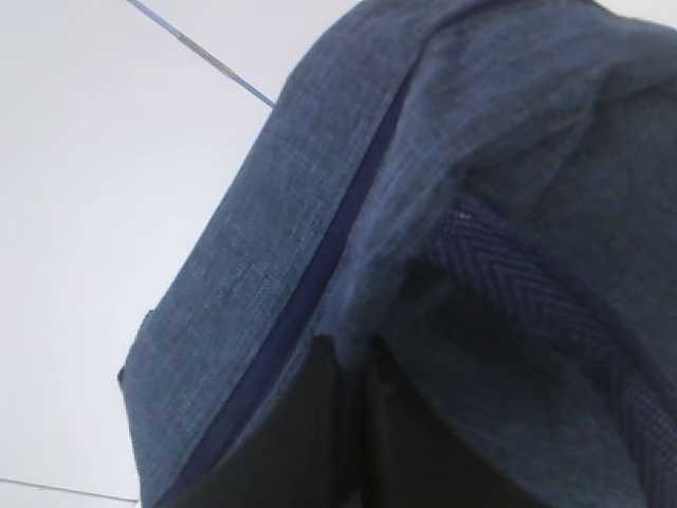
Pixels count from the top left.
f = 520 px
camera depth of the spot at [218, 102] (mm): 320
the spot at [1, 332] z-depth (mm): 329
the spot at [325, 363] depth value (mm): 101
the spot at [103, 257] camera range (mm): 333
depth of the spot at [102, 213] (mm): 320
true distance the spot at [1, 332] to the spot at [102, 213] (mm): 101
the spot at [15, 239] depth value (mm): 305
